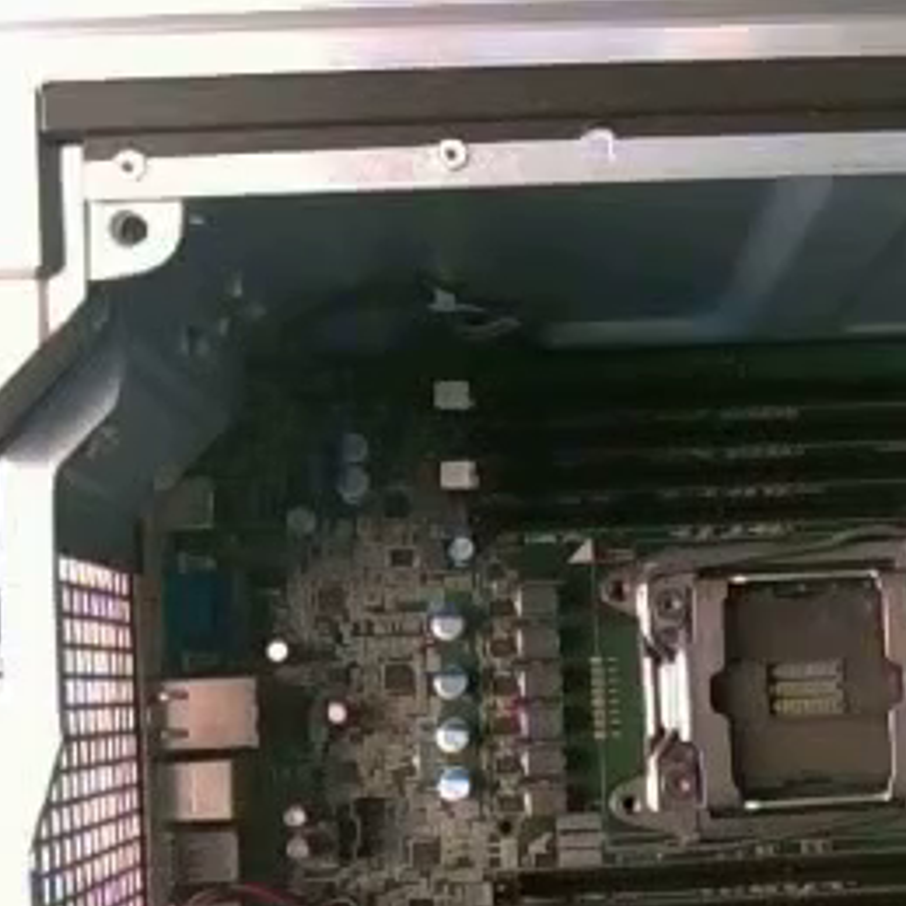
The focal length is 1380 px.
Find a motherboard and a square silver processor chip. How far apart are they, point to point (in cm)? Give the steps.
Motherboard: pixel (701, 718), depth ~ 35.5 cm
Square silver processor chip: pixel (802, 666), depth ~ 36.2 cm
Gap across the image ~ 3.0 cm
Depth gap = 36.2 - 35.5 = 0.7 cm
Total distance = sqrt(gap across the image**2 + depth gap**2) = sqrt(3.0**2 + 0.7**2) = 3.1 cm
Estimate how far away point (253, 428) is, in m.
0.363
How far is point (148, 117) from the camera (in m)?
0.213
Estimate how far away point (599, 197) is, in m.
0.259
